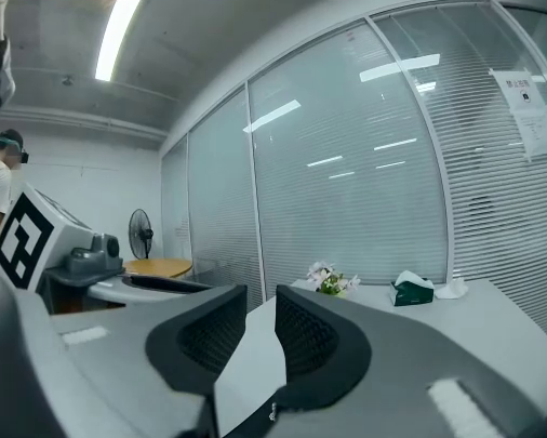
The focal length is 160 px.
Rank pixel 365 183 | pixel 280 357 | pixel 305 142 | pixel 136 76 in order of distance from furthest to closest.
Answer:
1. pixel 136 76
2. pixel 305 142
3. pixel 365 183
4. pixel 280 357

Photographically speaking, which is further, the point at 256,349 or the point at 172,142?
the point at 172,142

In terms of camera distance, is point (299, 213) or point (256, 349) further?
point (299, 213)

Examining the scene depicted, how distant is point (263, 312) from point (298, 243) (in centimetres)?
45.3

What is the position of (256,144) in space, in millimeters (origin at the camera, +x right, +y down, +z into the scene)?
(-118, -542, 1111)

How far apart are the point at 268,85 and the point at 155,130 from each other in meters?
2.187

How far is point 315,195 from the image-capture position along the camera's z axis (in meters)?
0.889

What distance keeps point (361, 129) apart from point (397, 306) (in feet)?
2.636

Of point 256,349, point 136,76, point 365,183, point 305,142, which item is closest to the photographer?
point 256,349

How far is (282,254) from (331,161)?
24.56 inches

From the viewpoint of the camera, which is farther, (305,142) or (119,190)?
(119,190)

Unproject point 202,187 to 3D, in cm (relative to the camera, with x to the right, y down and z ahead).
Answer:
(-72.0, -31.6, 155.2)

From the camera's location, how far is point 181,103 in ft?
6.264

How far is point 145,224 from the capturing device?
2092mm

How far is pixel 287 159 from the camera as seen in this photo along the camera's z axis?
3.200ft

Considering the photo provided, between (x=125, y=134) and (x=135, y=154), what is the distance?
1.365 feet

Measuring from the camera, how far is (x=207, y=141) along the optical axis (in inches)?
58.87

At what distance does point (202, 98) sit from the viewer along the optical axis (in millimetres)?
1541

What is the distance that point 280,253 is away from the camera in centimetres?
104.2

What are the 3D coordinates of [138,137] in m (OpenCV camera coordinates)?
(-2.359, -1.406, 2.137)

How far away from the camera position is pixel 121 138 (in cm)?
191.7

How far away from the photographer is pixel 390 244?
680mm

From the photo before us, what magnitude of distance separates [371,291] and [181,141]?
251.2 cm
